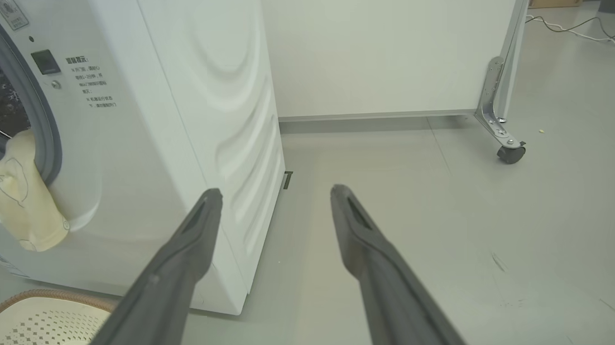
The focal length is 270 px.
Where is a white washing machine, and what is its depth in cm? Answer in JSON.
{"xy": [101, 52], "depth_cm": 22.0}
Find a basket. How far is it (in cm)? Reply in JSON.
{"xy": [46, 322], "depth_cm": 46.5}
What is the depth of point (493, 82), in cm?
80.0
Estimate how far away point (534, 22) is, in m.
1.666
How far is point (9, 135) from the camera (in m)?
0.469
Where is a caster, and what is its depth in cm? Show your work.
Location: (510, 155)
Edge pixels: (499, 157), (525, 151)
Span in pixels = sqrt((525 - 499)^2 + (157 - 151)^2) = 27 px
Physical span: about 6.7 cm
Depth = focal length * physical span / span in pixels = 270 * 6.7 / 27 = 67.0 cm
